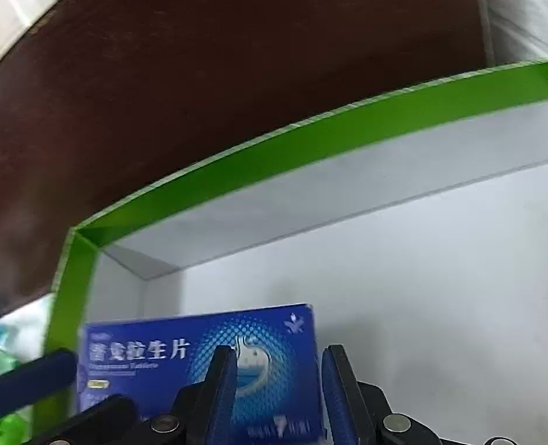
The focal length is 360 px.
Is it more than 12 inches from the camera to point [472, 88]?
No.

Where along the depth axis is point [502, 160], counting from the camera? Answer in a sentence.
The distance from the camera to point [502, 160] is 15.7 centimeters.

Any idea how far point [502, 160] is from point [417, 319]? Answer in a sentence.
The estimated distance from point [417, 319] to point [502, 160] is 9.4 centimeters.

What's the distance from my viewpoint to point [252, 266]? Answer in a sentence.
Point [252, 266] appears at a camera distance of 20.0 centimeters.

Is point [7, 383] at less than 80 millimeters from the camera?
No.

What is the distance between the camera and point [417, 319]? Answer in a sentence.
The distance from the camera to point [417, 319] is 14.6 centimeters.

